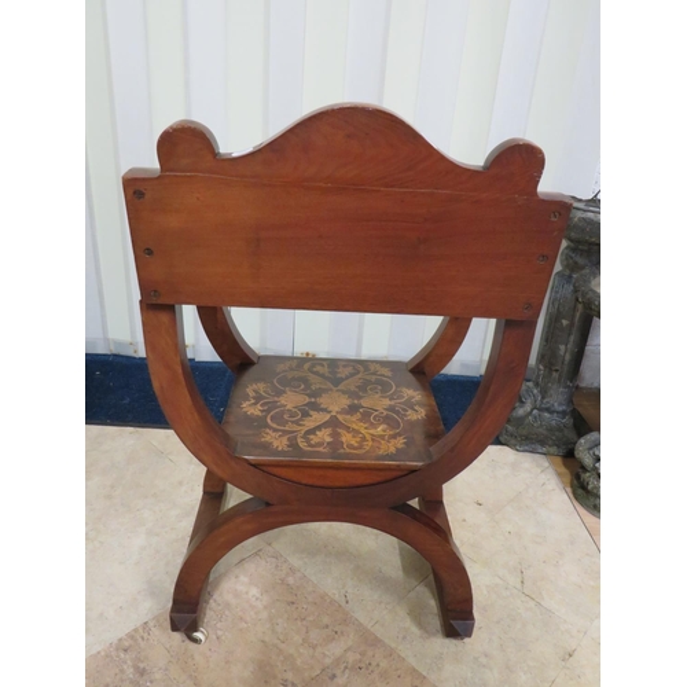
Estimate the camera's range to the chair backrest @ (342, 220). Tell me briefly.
It's roughly 1.29 m from the lens.
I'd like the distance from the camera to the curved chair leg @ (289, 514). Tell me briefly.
I'd estimate 1.58 m.
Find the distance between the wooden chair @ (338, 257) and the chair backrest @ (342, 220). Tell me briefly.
Straight line: 0.06 m.
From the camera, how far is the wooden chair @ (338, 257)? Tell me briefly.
1.31 m, roughly.
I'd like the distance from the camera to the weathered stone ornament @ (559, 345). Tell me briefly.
The depth is 2.13 m.
